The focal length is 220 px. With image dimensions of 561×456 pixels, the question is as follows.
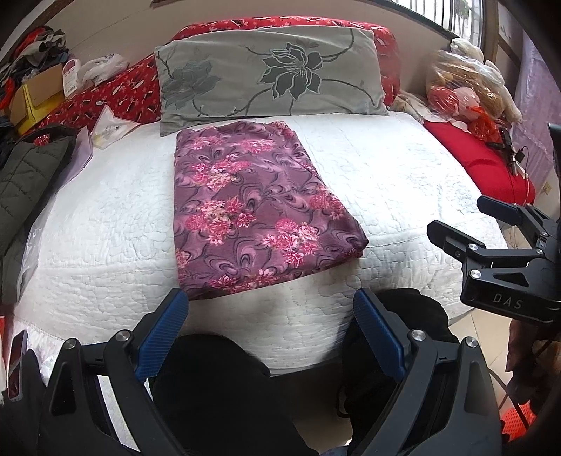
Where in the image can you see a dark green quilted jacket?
(25, 175)

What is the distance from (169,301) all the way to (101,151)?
1.607 ft

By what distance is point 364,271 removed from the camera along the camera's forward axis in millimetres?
203

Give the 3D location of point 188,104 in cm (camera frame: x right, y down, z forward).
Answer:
(-16.8, -24.7, 34.7)

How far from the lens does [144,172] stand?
27.8cm

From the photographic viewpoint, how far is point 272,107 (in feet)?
1.236

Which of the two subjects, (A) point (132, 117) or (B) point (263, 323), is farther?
(A) point (132, 117)

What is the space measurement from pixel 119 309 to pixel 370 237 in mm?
278

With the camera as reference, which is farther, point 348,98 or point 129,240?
point 348,98

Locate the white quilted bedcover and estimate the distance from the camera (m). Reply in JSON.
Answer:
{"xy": [396, 182], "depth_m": 0.272}

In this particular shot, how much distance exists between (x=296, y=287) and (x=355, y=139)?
286mm

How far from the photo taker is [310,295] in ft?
0.634

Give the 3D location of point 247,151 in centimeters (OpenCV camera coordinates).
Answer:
(-3.3, -9.4, 24.4)

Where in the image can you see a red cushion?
(484,165)

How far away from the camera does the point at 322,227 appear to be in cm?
20.0

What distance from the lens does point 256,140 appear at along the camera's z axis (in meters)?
0.266

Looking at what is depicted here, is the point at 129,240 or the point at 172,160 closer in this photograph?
the point at 129,240

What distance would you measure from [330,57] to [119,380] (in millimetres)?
528

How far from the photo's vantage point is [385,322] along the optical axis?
0.073 meters

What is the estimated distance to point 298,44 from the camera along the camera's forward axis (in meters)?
0.316
